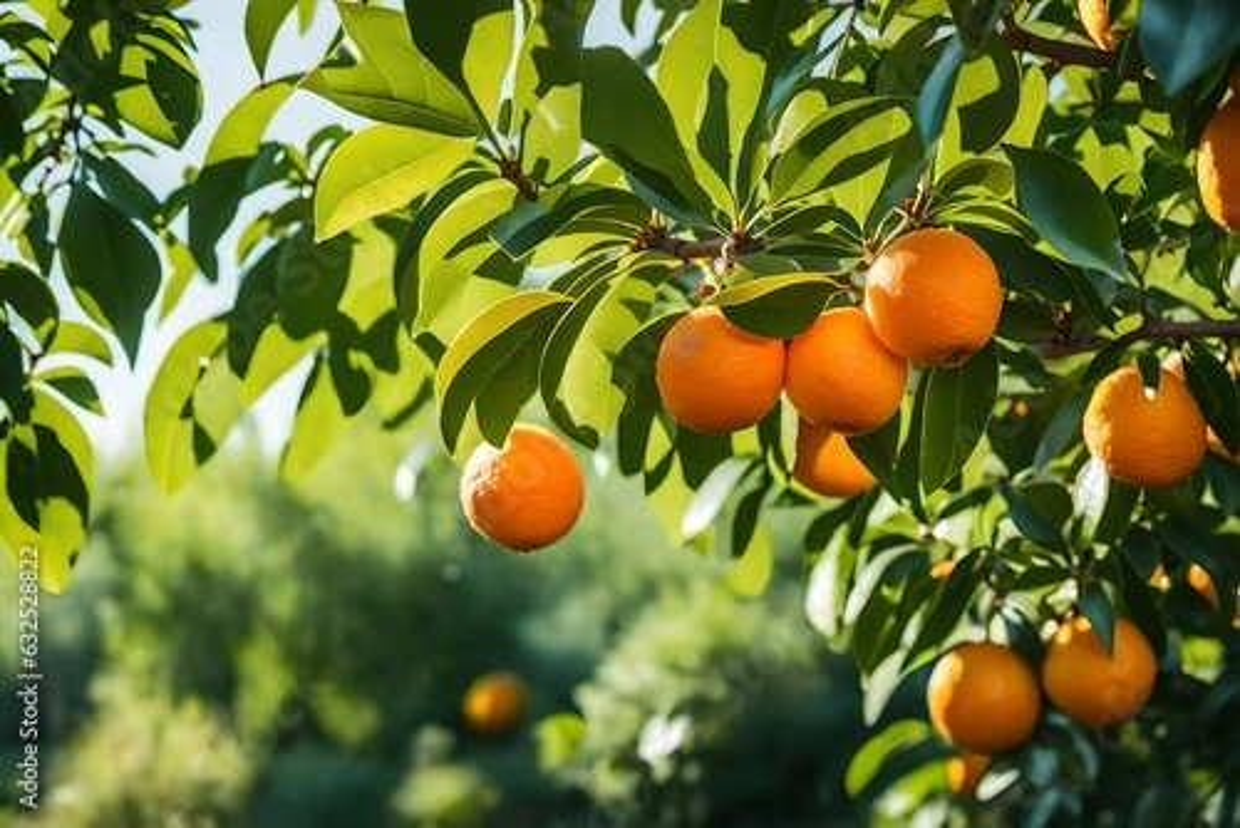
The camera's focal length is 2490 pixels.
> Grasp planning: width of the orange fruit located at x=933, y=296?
6.8 centimetres
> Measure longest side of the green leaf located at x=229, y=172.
12.2 centimetres
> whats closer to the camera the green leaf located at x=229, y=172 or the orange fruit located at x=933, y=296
the orange fruit
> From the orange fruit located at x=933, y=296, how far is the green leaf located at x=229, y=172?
59.0 centimetres
